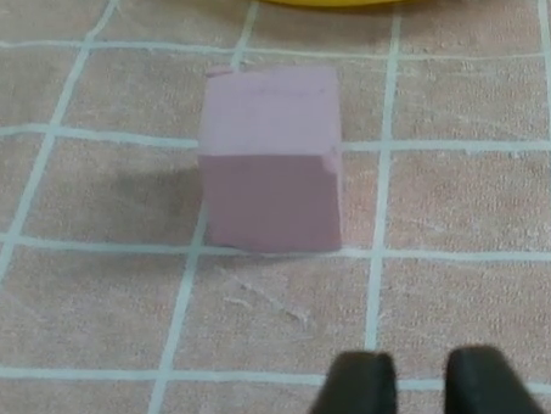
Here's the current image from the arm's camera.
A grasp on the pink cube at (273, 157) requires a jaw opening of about 3.5 centimeters.
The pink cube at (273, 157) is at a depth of 26.6 centimeters.
